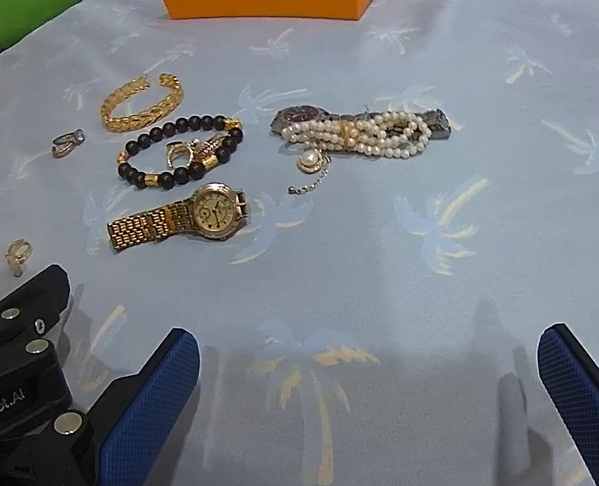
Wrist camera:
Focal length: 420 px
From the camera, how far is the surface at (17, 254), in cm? The depth is 18.8 centimeters.
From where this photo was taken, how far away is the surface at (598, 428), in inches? Approximately 2.6 inches.
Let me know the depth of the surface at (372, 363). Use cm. Approximately 13.1 centimeters.
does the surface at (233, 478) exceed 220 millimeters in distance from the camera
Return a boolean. False
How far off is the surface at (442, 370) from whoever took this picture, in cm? About 12.5 centimeters.
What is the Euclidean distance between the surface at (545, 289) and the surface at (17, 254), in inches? My estimate is 9.7 inches.
